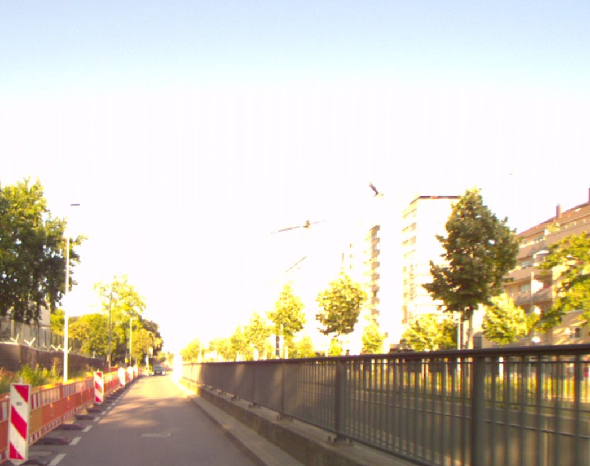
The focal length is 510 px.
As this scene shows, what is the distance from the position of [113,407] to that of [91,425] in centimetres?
574

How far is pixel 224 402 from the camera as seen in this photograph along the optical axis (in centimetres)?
1324

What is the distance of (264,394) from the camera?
9513 mm

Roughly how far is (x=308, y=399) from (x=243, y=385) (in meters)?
5.04

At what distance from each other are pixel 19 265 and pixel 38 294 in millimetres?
5846

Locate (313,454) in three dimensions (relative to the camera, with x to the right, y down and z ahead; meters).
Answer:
(0.24, 2.58, 5.99)

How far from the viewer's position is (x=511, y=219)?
54.5ft

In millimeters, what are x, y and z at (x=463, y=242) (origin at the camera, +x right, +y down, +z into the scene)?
(4176, 427, 15756)

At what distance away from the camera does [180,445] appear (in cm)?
905

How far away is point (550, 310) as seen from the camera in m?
55.2

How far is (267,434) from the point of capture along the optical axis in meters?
8.29

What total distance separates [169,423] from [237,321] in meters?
42.3

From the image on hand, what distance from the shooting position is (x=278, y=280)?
3931 centimetres

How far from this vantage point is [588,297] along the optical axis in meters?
50.4

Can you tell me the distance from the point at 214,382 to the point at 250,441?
27.5ft

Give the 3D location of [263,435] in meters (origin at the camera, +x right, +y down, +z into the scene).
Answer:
(-0.50, 3.39, 8.54)

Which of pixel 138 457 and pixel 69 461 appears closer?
pixel 69 461

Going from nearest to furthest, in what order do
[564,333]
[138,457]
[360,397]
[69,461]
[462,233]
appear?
[360,397] < [69,461] < [138,457] < [462,233] < [564,333]

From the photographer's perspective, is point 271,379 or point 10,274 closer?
point 271,379

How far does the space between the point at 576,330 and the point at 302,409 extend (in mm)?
58833

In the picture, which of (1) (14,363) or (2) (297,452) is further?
(1) (14,363)

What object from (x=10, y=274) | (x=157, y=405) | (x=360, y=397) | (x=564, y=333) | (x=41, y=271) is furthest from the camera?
(x=564, y=333)

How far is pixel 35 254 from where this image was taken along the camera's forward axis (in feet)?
120
